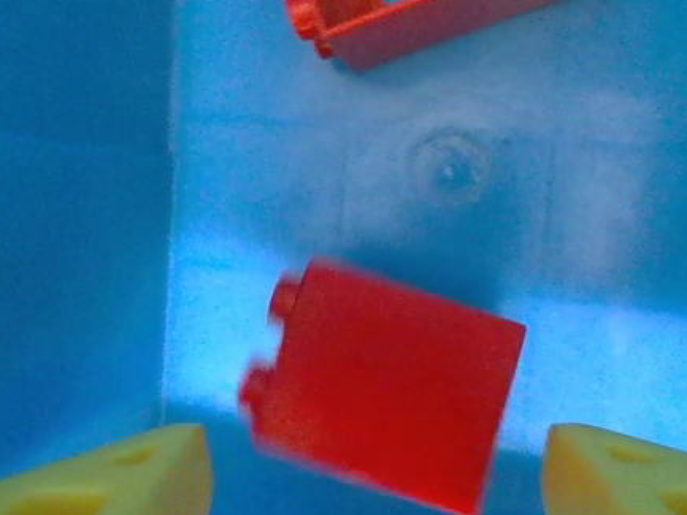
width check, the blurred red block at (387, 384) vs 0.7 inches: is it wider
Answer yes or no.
Yes
